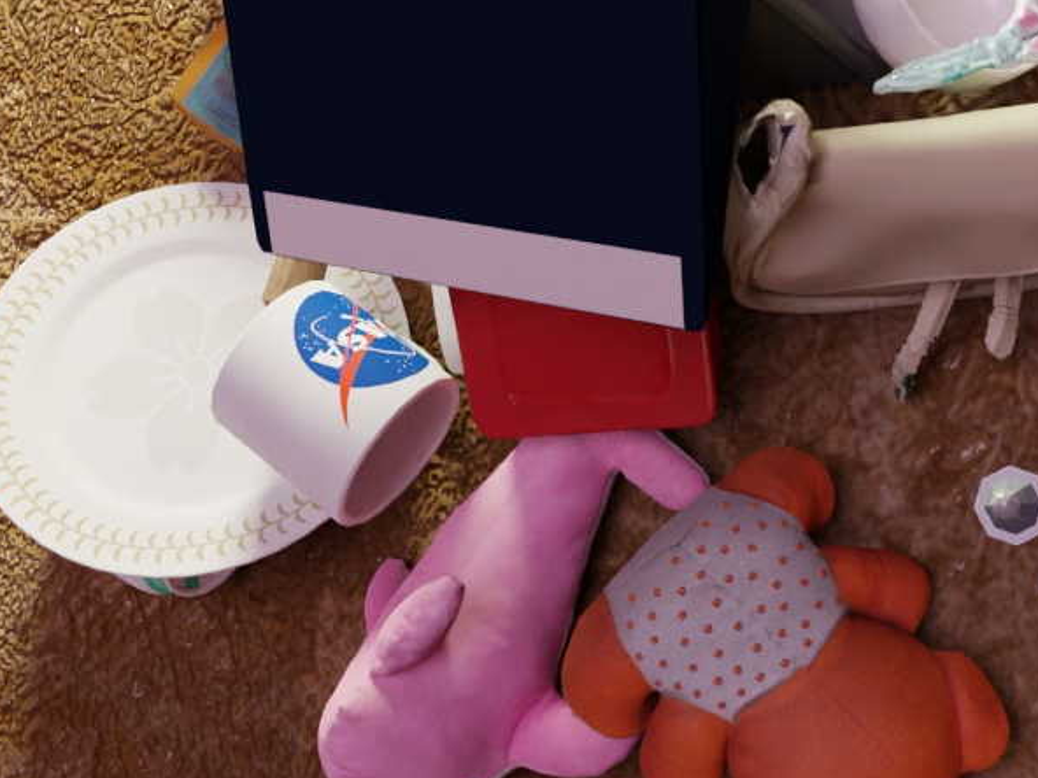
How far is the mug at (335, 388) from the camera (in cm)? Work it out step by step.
Edge pixels: (245, 326), (421, 471)
Physical span ≈ 11.8 cm
Apparent span = √((421 - 245)² + (471 - 326)²) = 228 px
Focal length ≈ 1610 px
Distance from the camera = focal length × physical span / apparent span = 1610 × 11.8 / 228 = 83.3 cm
